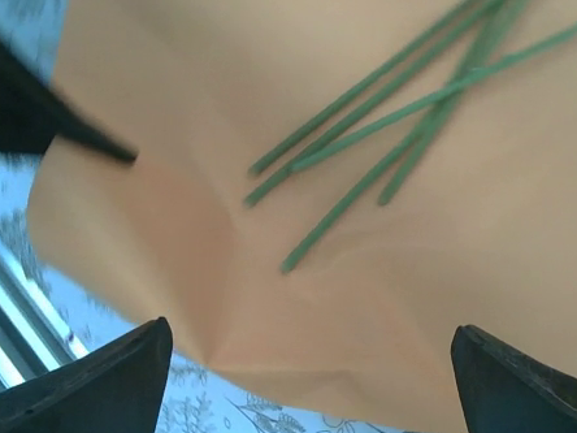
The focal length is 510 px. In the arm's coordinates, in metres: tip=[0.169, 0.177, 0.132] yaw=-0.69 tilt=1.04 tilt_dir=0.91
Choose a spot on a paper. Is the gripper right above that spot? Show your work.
Paper: at (560, 224)
Going straight down, the gripper lands at: (322, 344)
Offset right in the picture ≈ 0.128 m
Offset up in the picture ≈ 0.065 m
Picture right, in the arm's axes = (cos(yaw), sin(yaw)) = (cos(-0.69), sin(-0.69)) = (0.771, -0.637)
Picture up, in the arm's axes = (-sin(yaw), cos(yaw)) = (0.637, 0.771)
Move = offset right · picture right + offset up · picture up = 0.128 · (0.771, -0.637) + 0.065 · (0.637, 0.771) = (0.140, -0.031) m
Target = tip + move = (0.169, 0.177) + (0.140, -0.031) = (0.309, 0.146) m
Length of the move = √(0.140² + (-0.031)²) = 0.143 m
Lined up (within 0.02 m)? 0.143 ≥ 0.02, so no
